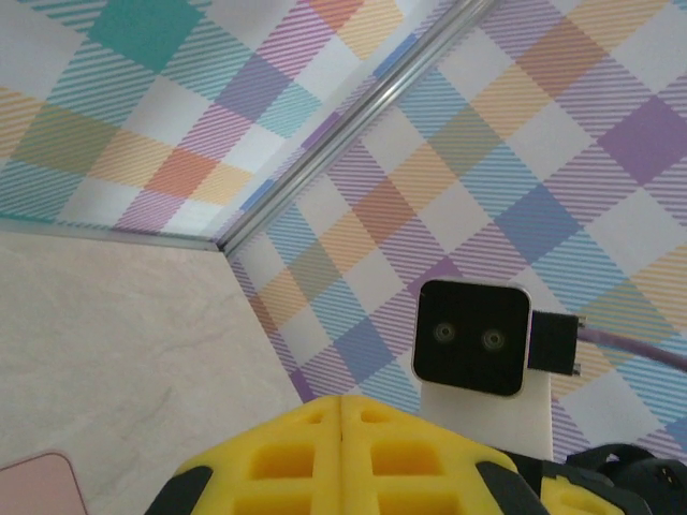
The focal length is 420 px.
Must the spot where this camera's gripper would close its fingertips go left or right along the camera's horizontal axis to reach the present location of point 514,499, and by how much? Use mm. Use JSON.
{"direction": "right", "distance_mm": 22}

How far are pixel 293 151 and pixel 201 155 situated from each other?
0.18 meters

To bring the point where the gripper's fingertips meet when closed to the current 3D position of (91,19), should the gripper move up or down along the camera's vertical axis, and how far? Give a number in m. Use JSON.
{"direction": "up", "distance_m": 0.270}

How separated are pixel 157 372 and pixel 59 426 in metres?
0.13

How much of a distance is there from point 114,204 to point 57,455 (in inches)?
15.70

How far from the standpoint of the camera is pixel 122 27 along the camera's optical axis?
431 mm

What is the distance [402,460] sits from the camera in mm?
71

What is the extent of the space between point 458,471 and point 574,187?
0.65 m

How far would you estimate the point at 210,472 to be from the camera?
2.40 inches

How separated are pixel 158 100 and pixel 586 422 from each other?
28.17 inches

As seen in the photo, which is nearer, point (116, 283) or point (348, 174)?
point (116, 283)

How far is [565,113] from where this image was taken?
612mm

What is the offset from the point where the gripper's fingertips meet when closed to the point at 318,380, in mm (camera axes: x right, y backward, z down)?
(-36, -688, 190)

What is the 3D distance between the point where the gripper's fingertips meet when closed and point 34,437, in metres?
0.43

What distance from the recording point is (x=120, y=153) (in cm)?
55.7

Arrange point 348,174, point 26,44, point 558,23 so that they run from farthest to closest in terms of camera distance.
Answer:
point 348,174, point 558,23, point 26,44

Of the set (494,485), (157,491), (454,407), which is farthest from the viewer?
(157,491)

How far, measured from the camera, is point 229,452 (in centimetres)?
6.6

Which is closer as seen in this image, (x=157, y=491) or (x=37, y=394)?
(x=37, y=394)

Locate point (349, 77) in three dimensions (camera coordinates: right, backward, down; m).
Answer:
(0.020, -0.681, -0.294)

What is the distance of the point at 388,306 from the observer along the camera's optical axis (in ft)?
2.38

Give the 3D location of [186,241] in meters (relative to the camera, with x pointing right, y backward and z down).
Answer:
(-0.281, -0.784, -0.032)

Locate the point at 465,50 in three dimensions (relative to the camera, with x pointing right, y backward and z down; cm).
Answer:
(21.0, -68.6, -34.1)

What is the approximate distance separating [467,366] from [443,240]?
1.792 feet

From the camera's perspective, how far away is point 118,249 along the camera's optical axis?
2.044 feet

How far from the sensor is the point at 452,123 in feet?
2.27
